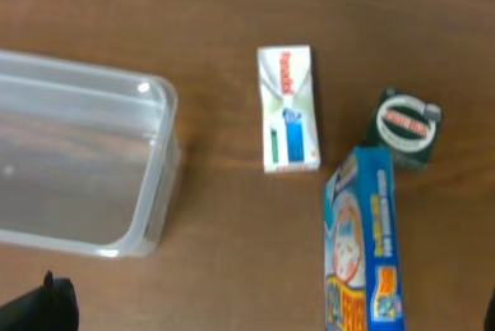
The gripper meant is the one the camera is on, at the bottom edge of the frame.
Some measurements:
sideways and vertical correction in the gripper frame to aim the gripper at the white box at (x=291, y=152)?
8 millimeters right, 73 millimeters down
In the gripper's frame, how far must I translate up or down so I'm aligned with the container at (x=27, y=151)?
78 millimeters down
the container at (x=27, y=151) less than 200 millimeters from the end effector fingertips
no
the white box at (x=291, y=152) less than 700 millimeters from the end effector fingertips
yes
